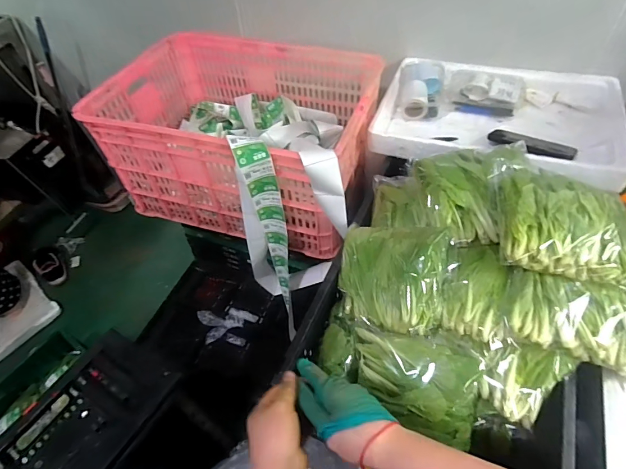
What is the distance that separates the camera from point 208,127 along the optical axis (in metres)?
1.10

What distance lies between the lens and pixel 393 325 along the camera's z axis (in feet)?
1.97

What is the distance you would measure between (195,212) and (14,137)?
1.46 metres

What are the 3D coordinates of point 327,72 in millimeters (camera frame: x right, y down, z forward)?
(37, -421, 972)

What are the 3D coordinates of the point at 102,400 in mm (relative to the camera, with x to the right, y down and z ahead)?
(-428, 337, 798)

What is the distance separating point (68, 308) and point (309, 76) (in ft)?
4.52

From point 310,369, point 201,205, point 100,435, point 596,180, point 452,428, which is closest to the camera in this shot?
point 310,369

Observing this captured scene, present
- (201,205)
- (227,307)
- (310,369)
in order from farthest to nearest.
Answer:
1. (227,307)
2. (201,205)
3. (310,369)

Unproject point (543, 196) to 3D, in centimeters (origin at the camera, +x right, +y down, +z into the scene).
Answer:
(34.6, -5.8, 56.1)

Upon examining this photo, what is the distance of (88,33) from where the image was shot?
144.3cm

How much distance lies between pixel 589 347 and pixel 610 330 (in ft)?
0.12

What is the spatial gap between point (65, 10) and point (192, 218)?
1051 millimetres

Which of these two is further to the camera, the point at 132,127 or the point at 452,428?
the point at 132,127

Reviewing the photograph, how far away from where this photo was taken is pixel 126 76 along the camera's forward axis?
3.006ft

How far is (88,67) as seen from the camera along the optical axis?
1.62 m

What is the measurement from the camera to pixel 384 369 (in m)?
0.58

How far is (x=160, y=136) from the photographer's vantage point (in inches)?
30.83

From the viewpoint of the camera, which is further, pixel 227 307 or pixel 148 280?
pixel 148 280

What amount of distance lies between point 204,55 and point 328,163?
609mm

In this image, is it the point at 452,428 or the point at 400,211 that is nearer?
the point at 452,428

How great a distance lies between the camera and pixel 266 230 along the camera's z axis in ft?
2.78

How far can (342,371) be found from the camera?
609 mm

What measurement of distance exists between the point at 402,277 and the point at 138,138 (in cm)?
60.8
